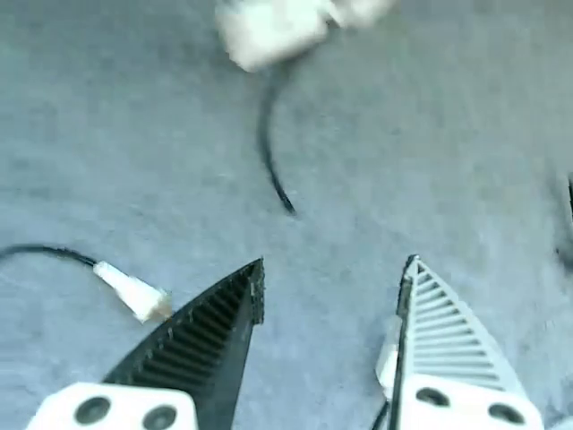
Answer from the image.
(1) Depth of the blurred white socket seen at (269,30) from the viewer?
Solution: 0.202 m
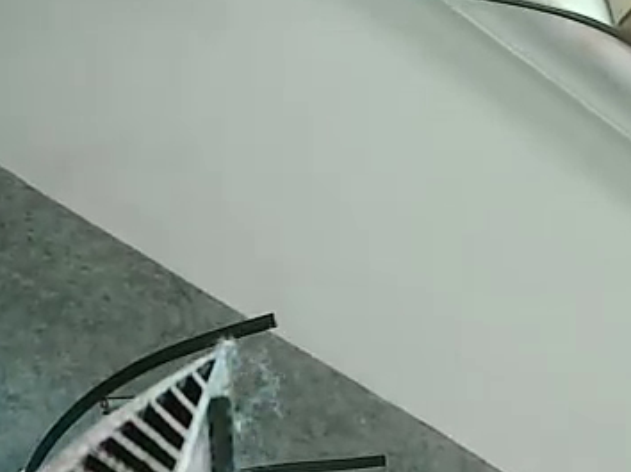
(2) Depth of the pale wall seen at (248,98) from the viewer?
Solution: 0.379 m
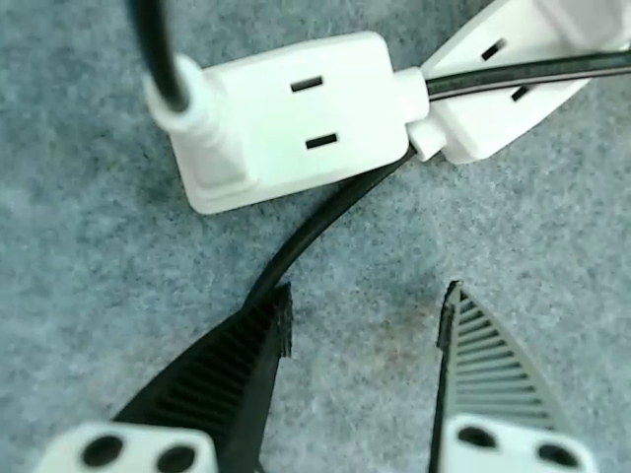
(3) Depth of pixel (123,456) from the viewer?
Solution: 0.070 m
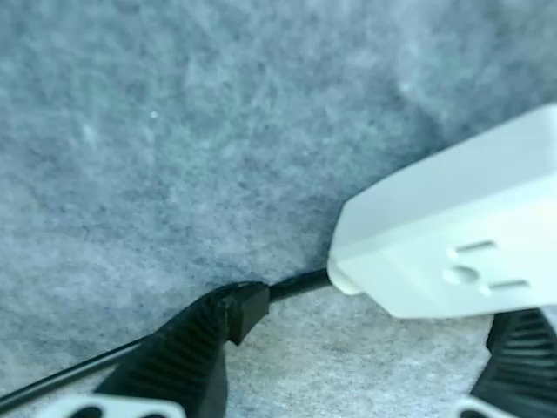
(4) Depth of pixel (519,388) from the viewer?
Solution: 0.069 m
